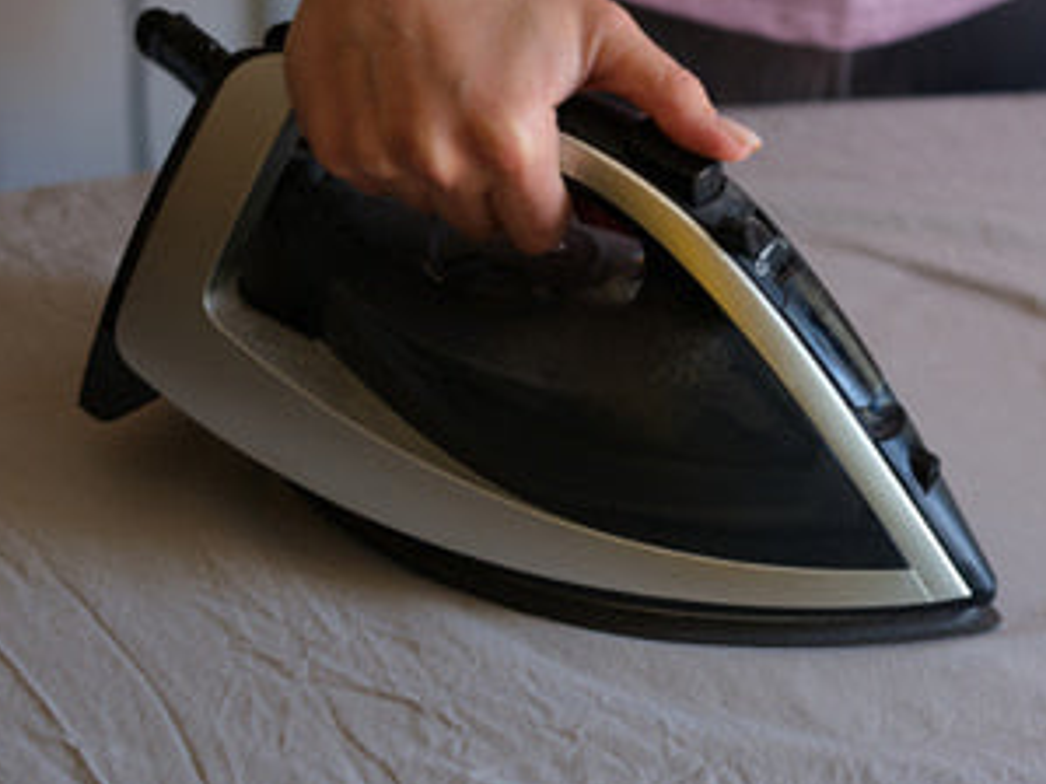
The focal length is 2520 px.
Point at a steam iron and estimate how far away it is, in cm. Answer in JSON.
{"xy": [536, 383], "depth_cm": 72.2}
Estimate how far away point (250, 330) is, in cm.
74.6
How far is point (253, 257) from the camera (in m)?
0.758
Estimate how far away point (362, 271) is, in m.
0.762
